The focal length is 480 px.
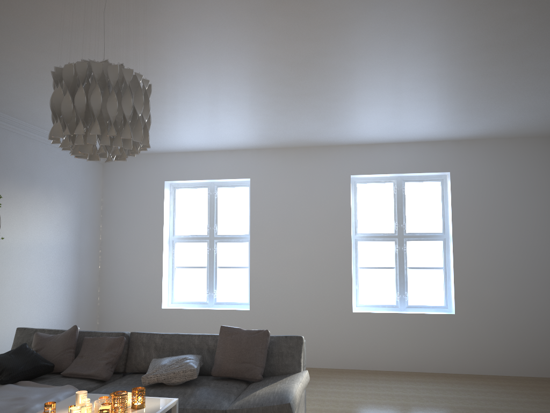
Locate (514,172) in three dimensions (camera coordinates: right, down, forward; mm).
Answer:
(2859, -497, 5690)

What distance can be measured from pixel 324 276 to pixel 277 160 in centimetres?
161

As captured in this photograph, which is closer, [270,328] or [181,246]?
[270,328]

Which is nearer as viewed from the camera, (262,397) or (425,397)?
(262,397)

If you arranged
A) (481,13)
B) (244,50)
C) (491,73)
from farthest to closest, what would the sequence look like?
(491,73), (244,50), (481,13)

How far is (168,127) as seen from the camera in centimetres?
525

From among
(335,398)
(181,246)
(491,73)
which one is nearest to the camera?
(491,73)

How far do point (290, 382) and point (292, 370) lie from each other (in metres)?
0.34

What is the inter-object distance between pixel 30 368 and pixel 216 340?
1.40 meters

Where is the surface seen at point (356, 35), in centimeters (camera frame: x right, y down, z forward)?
(53, -115, 307)

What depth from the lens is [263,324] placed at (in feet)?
20.0

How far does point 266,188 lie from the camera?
20.5 ft

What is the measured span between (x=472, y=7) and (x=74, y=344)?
3.79 m

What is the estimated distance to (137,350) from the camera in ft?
12.9

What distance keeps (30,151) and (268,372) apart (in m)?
3.62

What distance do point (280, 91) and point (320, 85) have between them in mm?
368

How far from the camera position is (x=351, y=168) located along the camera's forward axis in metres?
6.05

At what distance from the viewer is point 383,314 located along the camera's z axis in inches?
229

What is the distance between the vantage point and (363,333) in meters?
5.84

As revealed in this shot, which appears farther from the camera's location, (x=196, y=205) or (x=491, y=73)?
(x=196, y=205)

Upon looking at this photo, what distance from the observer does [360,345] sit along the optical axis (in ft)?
19.2

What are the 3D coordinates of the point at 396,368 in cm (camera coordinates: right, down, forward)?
(146, 185, 574)

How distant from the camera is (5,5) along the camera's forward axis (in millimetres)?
2710
